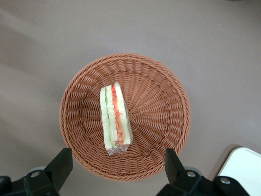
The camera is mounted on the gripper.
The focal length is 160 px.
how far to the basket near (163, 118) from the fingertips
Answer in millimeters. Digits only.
251
